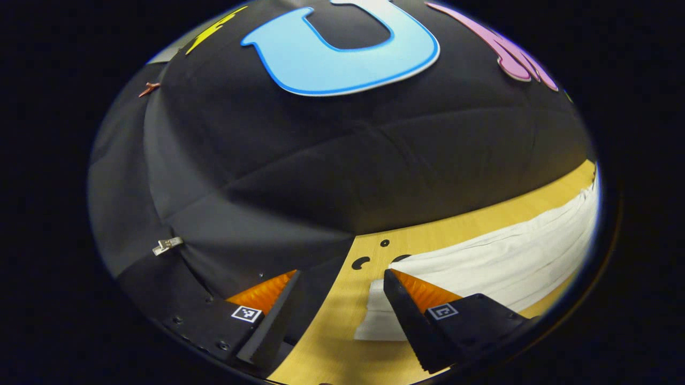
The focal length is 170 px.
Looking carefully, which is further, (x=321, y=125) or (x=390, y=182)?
(x=390, y=182)

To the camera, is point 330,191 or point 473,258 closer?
point 473,258

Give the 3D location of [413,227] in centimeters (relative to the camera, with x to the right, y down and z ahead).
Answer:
(17.4, 9.0, 38.6)

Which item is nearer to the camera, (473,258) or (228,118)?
(473,258)

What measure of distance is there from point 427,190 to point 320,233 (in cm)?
27.5

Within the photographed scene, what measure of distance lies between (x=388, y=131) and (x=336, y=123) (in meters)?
0.08

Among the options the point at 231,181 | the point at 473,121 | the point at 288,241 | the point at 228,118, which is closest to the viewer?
the point at 473,121

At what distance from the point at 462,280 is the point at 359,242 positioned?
10.94 inches

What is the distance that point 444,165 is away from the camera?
0.26 meters

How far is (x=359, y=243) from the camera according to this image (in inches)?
16.40

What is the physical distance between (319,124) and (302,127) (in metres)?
0.03

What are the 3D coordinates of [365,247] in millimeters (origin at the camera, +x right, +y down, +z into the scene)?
(57, 142, 390)

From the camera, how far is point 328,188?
13.21 inches

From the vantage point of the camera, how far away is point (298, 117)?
0.821 feet

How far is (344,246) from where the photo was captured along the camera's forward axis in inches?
17.47

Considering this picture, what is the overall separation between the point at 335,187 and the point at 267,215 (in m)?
0.19

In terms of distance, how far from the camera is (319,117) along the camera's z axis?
245 mm

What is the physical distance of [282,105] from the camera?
9.39 inches

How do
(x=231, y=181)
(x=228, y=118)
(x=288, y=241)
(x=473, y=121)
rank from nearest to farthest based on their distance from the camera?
(x=473, y=121), (x=228, y=118), (x=231, y=181), (x=288, y=241)

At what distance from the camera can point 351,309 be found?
21.6 centimetres

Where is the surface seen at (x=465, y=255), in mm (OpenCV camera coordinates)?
(196, 109, 204)

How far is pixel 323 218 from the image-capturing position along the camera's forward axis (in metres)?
0.40

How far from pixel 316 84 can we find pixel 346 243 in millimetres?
416
